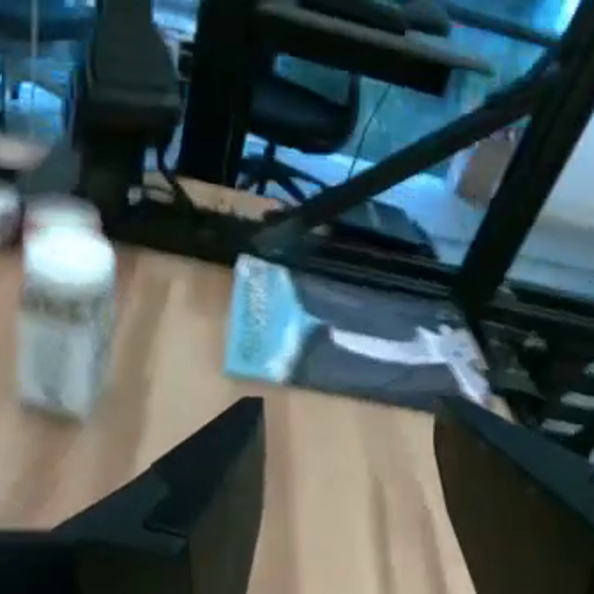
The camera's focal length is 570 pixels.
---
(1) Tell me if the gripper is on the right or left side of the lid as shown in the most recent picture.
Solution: right
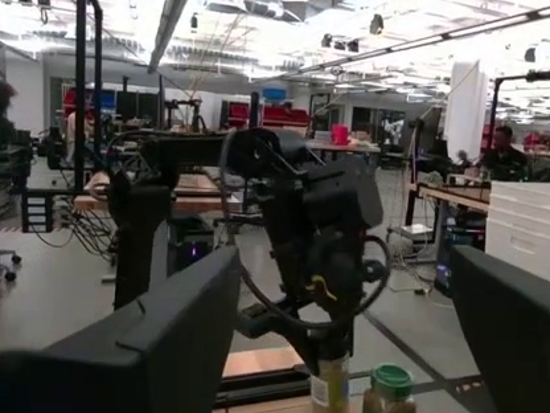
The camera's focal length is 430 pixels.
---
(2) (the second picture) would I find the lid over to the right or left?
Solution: right
